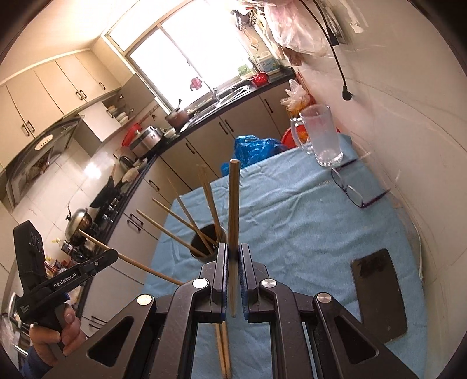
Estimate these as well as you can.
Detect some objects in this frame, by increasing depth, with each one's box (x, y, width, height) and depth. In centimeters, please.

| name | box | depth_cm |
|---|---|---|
| eyeglasses | [331, 159, 59, 50] | 32.3 |
| clear glass mug | [291, 104, 52, 63] | 33.9 |
| blue plastic bag | [221, 135, 66, 41] | 90.0 |
| white plastic bag | [280, 79, 32, 38] | 93.9 |
| red bowl | [248, 72, 21, 15] | 116.1 |
| silver rice cooker | [129, 126, 34, 32] | 149.1 |
| brown cooking pot | [165, 107, 24, 25] | 167.4 |

